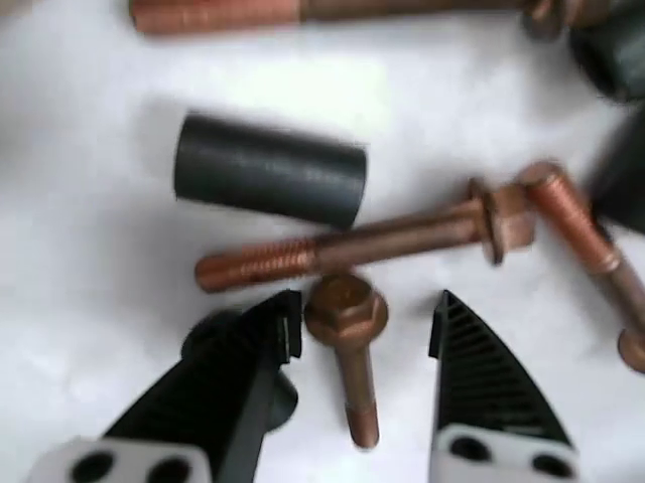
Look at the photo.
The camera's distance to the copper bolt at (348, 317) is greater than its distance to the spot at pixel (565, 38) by 2.2 cm.
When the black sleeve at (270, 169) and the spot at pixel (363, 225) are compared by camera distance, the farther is the spot at pixel (363, 225).
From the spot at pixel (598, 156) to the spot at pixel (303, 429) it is 11.9 cm.
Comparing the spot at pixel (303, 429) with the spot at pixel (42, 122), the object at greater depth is the spot at pixel (303, 429).
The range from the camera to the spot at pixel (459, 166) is 10.1 cm.
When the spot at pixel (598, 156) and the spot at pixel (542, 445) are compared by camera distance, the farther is the spot at pixel (598, 156).
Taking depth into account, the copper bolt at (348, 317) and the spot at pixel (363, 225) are 2.2 cm apart.
